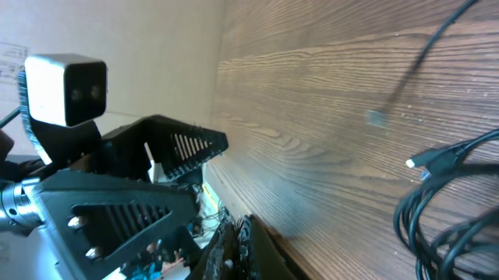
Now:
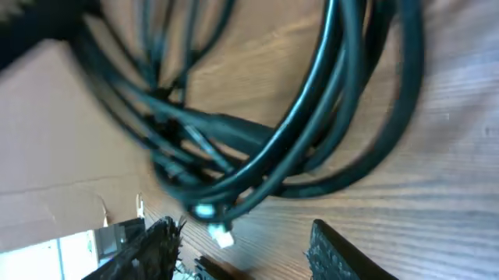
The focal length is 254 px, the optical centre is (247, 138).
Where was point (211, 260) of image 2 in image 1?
[259, 220]
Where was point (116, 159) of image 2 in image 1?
[196, 107]
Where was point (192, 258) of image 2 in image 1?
[242, 214]
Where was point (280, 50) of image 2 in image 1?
[397, 50]
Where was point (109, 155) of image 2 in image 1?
[191, 102]
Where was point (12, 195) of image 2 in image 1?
[115, 115]
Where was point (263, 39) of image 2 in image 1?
[382, 34]
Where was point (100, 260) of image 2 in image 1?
hidden
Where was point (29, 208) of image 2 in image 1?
hidden
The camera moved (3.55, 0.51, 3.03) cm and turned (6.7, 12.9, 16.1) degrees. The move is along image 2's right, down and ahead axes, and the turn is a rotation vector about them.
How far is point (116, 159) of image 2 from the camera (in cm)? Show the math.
Same point in image 1: (196, 107)
Lens distortion: small
Without the rotation = (196, 107) rotated by (-6.7, -12.9, -16.1) degrees = (131, 160)
Shift in x = 131 - 116 = 15 px
Pixels from centre = 131 - 247 = -116 px
Depth = (focal length * move right - pixels from centre * move ahead) / shift = (254 * 3.55 - (-116) * 3.03) / 15 = (901.7 - (-351.48)) / 15 = 1253.18 / 15 = 83.5 cm
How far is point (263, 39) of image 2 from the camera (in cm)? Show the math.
Same point in image 1: (382, 34)
Lens distortion: small
Without the rotation = (382, 34) rotated by (-6.7, -12.9, -16.1) degrees = (287, 51)
Shift in x = 287 - 263 = 24 px
Pixels from centre = 287 - 247 = 40 px
Depth = (focal length * move right - pixels from centre * move ahead) / shift = (254 * 3.55 - 40 * 3.03) / 24 = (901.7 - 121.2) / 24 = 780.5 / 24 = 32.5 cm
